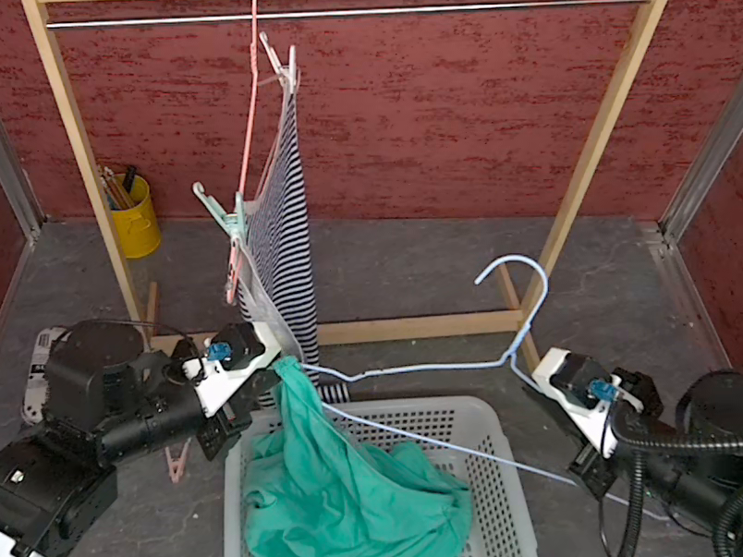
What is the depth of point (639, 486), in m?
0.509
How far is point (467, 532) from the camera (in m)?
0.857
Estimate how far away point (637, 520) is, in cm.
49.6
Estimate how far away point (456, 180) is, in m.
1.185
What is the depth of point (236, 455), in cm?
83.7
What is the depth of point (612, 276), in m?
1.167
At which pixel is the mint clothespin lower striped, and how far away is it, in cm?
(235, 224), 60.7 cm
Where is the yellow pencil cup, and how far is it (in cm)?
(139, 236), 112.3 cm
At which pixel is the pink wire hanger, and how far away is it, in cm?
(232, 274), 59.5 cm
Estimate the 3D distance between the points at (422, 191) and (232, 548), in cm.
70.4
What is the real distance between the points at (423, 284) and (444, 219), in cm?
16.5
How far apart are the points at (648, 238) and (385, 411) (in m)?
0.684
